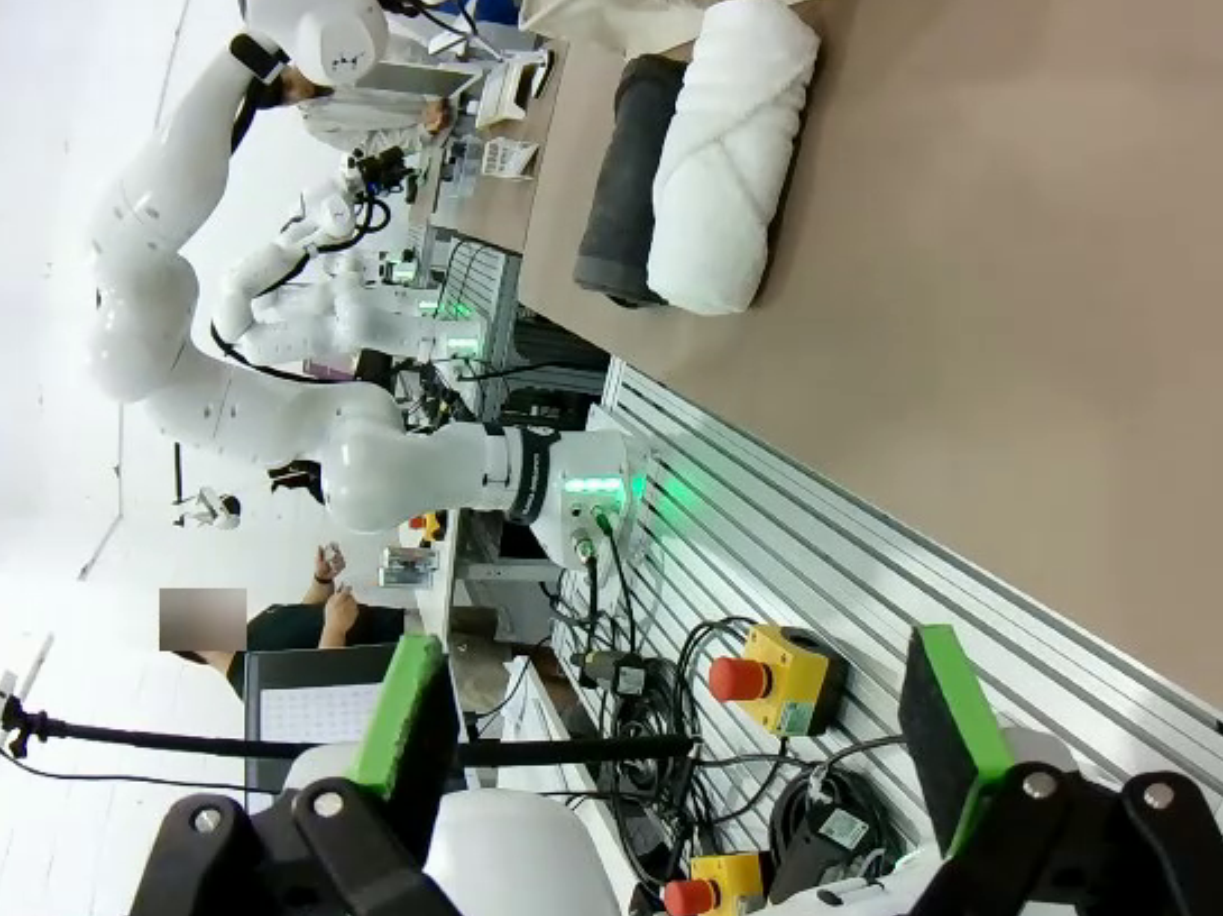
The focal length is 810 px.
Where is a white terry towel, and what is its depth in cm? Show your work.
Position in the image: (719, 182)
Opposite edges: (666, 138), (786, 168)
Size in pixels = sqrt((786 - 666)^2 + (168 - 138)^2) = 124 px
Physical size ≈ 8.3 cm
Distance = focal length * physical size / size in pixels = 810 * 8.3 / 124 = 54.2 cm
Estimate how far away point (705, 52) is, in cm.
50.7
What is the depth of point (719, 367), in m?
0.60
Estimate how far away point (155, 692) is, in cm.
369.2
